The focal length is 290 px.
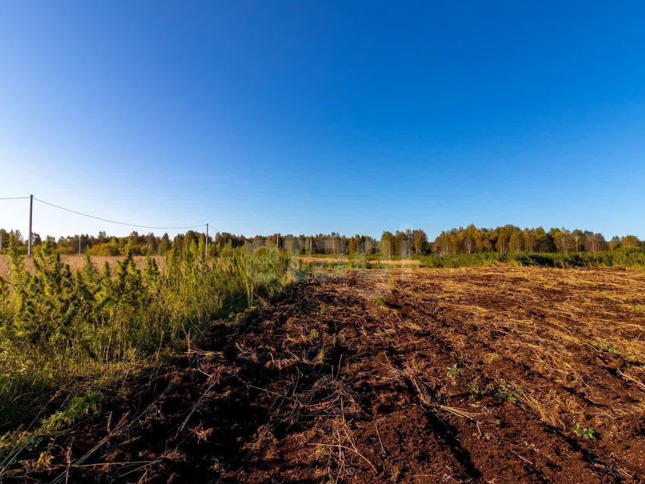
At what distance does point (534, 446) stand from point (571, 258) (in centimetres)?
1944

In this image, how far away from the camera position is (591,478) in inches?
55.9

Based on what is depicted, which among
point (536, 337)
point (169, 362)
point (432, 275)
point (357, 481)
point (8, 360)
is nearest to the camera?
point (357, 481)

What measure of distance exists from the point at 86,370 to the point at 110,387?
0.42 metres

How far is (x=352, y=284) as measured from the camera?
29.2ft

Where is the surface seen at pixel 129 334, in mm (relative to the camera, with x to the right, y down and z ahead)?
(-2193, 1067, 3307)

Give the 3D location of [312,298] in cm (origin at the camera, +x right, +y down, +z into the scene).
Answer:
(-23, 131, 654)

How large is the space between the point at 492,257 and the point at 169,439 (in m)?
20.6

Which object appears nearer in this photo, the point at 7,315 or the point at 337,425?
the point at 337,425

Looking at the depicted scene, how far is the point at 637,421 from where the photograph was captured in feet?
6.05

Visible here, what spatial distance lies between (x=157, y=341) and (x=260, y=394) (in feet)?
6.07

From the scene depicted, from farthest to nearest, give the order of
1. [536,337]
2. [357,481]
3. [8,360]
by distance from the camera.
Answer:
[536,337]
[8,360]
[357,481]

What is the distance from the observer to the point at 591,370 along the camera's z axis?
8.77 feet

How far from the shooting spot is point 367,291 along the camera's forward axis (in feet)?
24.6

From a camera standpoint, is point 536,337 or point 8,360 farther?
point 536,337

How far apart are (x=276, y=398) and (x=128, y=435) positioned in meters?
1.00

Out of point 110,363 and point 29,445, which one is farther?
point 110,363

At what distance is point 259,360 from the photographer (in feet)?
10.2

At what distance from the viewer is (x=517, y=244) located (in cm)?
3396

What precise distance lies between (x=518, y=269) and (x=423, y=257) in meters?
9.41

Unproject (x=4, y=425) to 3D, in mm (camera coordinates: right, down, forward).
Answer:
(-2059, 1195, 1898)

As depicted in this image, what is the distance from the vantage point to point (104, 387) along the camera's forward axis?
7.89ft

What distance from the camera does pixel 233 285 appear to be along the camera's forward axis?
628 centimetres
